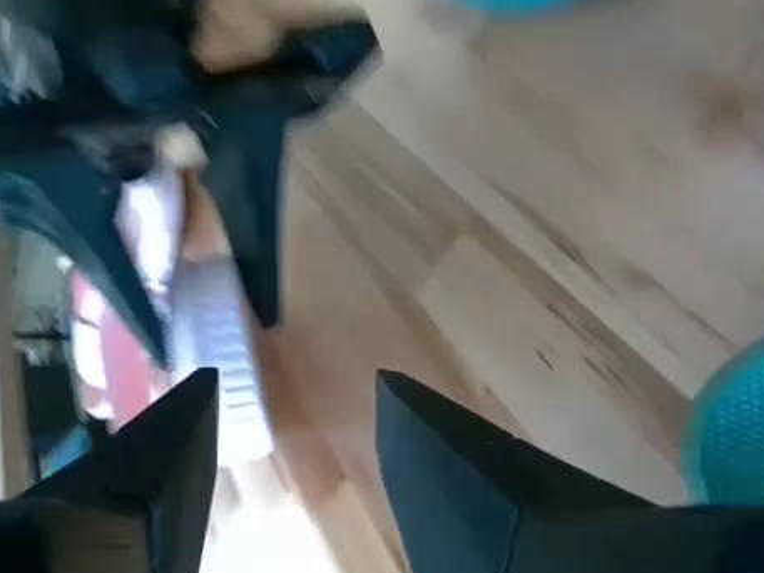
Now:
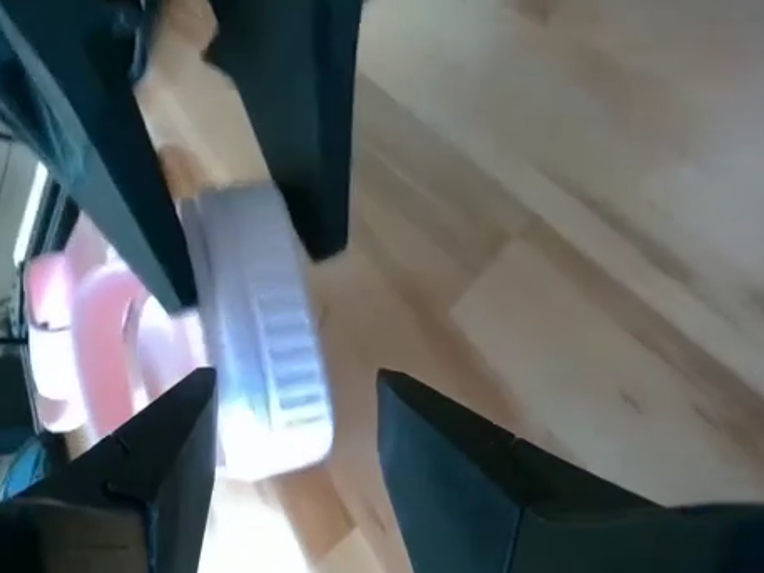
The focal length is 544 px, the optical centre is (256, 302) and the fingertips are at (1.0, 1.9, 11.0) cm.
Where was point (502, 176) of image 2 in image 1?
[454, 184]
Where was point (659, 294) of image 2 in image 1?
[564, 273]
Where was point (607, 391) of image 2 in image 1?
[528, 353]
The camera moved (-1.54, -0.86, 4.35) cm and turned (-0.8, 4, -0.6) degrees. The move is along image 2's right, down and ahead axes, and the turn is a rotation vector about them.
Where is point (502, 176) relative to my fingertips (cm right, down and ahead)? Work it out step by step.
Match in image 1: (454, 184)
Lens distortion: small
Corrected for the turn = (454, 184) rotated by (0.8, -4, 0.6) degrees = (414, 181)
Disparity in x = 414 - 502 = -88 px
Pixels from centre = 414 - 256 = 158 px
Depth = (focal length * move right - pixels from centre * move ahead) / disparity = (544 * (-1.54) - 158 * 4.35) / (-88) = (-837.76 - 687.3) / (-88) = -1525.06 / (-88) = 17.3 cm
Right of the camera = (x - centre x) * depth / focal length = (502 - 256) * 17.3 / 544 = 7.8 cm
Down from the camera = (y - centre y) * depth / focal length = (176 - 302) * 17.3 / 544 = -4.0 cm
From the fingertips = (right, down, depth) - fingertips = (7.8, -4.0, 17.3) - (1.0, 1.9, 11.0) = (6.8, -5.9, 6.3) cm
Is that point where the fingertips would close? no
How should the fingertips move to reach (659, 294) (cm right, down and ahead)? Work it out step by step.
Match in image 1: (564, 273)
Lens distortion: small
Corrected for the turn = (564, 273) rotated by (0.8, -4, 0.6) degrees = (516, 269)
Disparity in x = 516 - 659 = -143 px
Pixels from centre = 516 - 256 = 260 px
Depth = (focal length * move right - pixels from centre * move ahead) / disparity = (544 * (-1.54) - 260 * 4.35) / (-143) = (-837.76 - 1131) / (-143) = -1968.76 / (-143) = 13.8 cm
Right of the camera: about 10.4 cm
Down from the camera: about -0.2 cm
From the fingertips = (right, down, depth) - fingertips = (10.4, -0.2, 13.8) - (1.0, 1.9, 11.0) = (9.4, -2.1, 2.8) cm
Is that point where the fingertips would close? no
